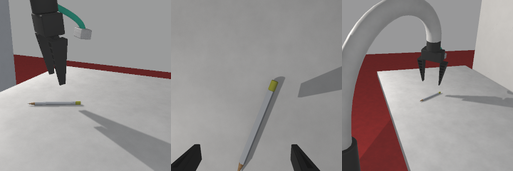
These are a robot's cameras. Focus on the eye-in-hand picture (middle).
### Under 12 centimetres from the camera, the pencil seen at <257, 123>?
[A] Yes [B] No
[B]

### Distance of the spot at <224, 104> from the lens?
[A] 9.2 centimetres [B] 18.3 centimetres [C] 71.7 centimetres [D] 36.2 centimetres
[B]

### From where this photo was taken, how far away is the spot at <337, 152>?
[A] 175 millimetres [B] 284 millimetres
[A]

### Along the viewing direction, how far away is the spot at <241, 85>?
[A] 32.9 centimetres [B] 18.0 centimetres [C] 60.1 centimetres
[B]

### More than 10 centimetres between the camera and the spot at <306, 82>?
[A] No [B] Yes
[B]

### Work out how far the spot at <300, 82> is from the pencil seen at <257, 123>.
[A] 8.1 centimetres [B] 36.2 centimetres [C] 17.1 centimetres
[A]

